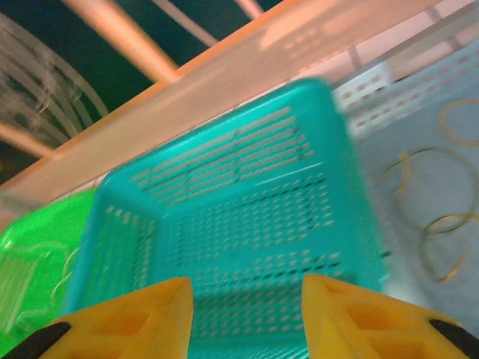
Along the tool's pointing axis, how far past the tip is the teal basket near (239, 203)?
28.1 cm.

Looking at the image, how far left or right of the fingertips is the pale blue basket near (442, 149)?
Right by 19.5 cm.

What lateral offset separates the teal basket near (239, 203) from the gripper's fingertips?
Left by 0.2 cm.

How far forward is the pale blue basket near (442, 149), measured from the fingertips along where the gripper points?
20.2 cm.

